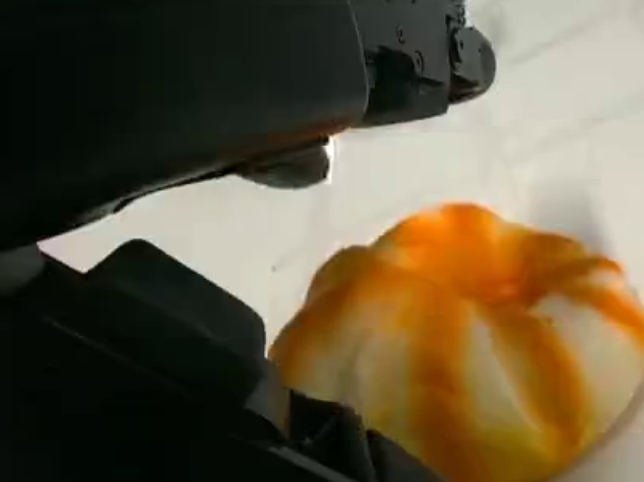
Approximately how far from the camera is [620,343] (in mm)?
159

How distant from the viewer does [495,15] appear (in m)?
0.411

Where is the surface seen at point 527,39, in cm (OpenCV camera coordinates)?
(11.8, -11.6, 36.0)

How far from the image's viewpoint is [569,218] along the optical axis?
0.232m

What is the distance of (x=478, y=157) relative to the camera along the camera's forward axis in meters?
0.296

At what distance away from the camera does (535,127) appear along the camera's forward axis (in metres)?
0.289

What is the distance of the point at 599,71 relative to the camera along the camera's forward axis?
0.970 feet

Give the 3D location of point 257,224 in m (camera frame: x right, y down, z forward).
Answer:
(-0.037, -0.009, 0.369)

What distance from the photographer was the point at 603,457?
0.158 metres

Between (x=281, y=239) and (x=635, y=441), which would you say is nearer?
(x=635, y=441)

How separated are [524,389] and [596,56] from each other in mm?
217

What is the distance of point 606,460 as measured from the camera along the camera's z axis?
0.157 m

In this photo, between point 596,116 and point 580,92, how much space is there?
0.026 m

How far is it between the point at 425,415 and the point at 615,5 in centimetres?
28.3

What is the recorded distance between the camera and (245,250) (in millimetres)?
352

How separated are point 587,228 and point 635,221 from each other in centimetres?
1.7

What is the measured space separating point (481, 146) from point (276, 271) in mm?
117

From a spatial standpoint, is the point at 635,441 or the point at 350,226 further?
the point at 350,226

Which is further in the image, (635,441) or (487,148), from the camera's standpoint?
(487,148)

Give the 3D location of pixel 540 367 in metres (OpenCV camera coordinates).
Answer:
(0.056, 0.033, 0.156)

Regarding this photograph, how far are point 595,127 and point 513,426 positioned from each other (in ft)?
0.536
